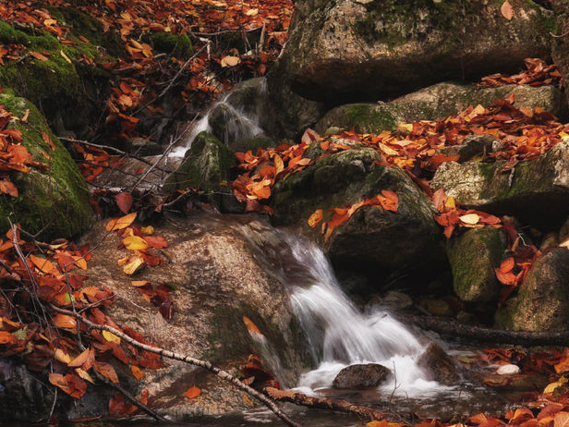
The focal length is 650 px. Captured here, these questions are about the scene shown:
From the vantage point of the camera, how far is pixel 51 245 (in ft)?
15.5

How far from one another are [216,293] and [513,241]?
7.97 ft

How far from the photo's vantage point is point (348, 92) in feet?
23.8

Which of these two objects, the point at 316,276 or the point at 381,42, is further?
the point at 381,42

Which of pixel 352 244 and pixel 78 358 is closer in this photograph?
pixel 78 358

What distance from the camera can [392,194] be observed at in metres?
5.35

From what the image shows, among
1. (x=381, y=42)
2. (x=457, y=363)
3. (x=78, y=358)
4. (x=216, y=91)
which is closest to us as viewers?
(x=78, y=358)

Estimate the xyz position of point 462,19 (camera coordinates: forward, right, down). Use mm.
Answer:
(6882, 1865, -2029)

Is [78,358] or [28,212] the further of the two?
[28,212]

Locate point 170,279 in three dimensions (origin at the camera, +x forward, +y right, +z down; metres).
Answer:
(4.77, -0.83, 0.48)

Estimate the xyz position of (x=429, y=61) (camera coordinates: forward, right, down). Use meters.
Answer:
(6.96, 1.54, -1.61)

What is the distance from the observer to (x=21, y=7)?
24.1 ft

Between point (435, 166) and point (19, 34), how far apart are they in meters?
4.36

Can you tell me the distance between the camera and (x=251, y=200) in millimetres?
6106

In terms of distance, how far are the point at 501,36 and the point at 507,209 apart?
2399 mm

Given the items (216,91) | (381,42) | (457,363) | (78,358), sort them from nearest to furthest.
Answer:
(78,358), (457,363), (381,42), (216,91)

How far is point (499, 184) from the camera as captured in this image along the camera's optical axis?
212 inches

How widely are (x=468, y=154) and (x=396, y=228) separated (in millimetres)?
1146

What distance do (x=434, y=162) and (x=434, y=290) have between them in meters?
1.18

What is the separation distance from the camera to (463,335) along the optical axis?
4.98 m

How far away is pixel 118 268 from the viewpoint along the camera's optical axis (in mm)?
4714

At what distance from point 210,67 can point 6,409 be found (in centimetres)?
586

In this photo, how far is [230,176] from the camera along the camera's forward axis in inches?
258
